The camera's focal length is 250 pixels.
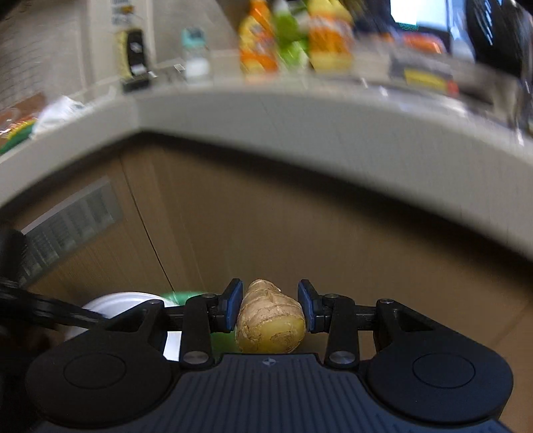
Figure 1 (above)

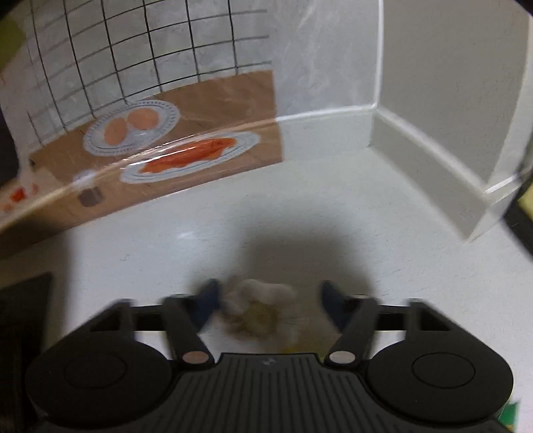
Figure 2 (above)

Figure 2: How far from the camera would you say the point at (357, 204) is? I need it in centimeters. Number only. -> 25
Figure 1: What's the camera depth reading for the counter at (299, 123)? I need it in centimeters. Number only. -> 17
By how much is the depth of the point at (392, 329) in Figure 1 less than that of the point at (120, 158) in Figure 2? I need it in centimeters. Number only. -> 18
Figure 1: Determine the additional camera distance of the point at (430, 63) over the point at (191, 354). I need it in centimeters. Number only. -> 39
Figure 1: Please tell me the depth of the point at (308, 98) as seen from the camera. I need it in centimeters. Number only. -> 15
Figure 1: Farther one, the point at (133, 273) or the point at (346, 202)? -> point at (133, 273)
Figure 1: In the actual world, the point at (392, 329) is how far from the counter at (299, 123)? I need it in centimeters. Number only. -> 15
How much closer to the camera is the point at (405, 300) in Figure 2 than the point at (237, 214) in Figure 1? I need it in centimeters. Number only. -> 12
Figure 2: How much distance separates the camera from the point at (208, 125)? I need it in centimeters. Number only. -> 25
